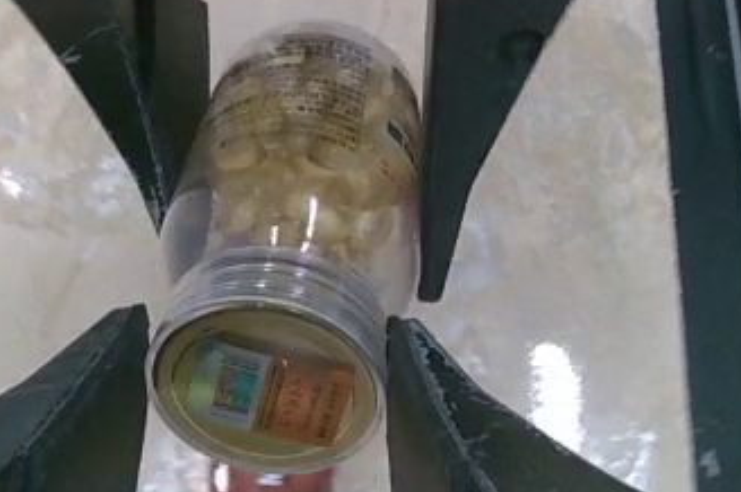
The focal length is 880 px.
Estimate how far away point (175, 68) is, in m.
0.182
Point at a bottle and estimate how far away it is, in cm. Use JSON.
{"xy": [288, 235], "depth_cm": 15.0}
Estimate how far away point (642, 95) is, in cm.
37.4
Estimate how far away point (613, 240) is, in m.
0.343
